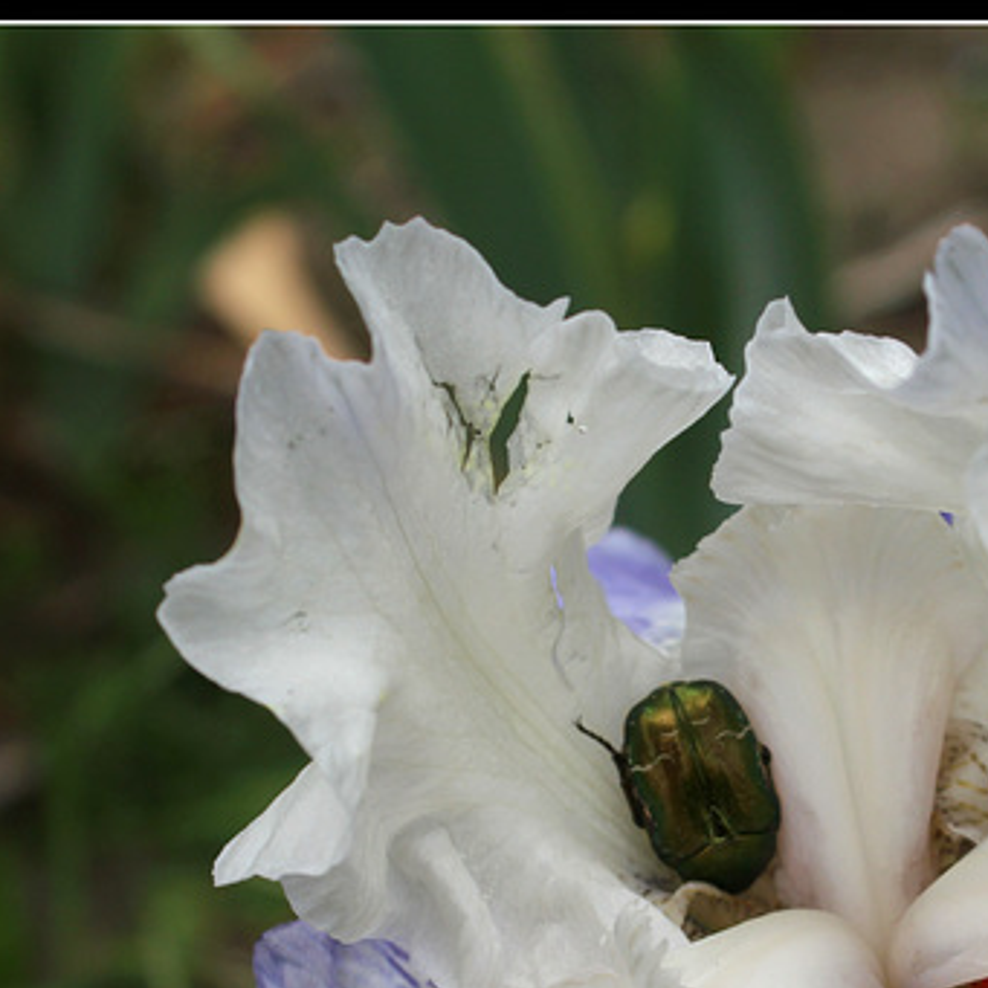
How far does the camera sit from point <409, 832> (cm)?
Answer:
23
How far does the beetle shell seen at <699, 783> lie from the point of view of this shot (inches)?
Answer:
9
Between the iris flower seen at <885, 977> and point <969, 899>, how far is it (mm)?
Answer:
13
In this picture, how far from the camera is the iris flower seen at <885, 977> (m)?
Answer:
0.24
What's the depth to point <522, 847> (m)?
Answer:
0.23
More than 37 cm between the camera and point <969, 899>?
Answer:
nope
